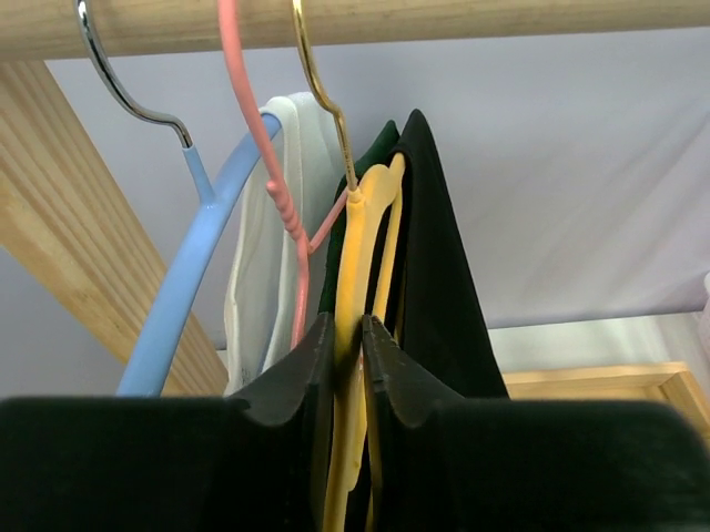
Estimate the distance between the camera and the rail at (444, 21). (Unit: millimeters) Roughly is fine.
=> ~97 mm.
how far away is the white garment at (261, 277) from the camera in this shot
(Unit: millimeters) Roughly is fine.
=> ~218 mm.
Not the pixel distance, the real one: how far is the rail at (444, 21) from the white garment at (261, 277), in millimeters? Roughly is fine.
=> ~152 mm.
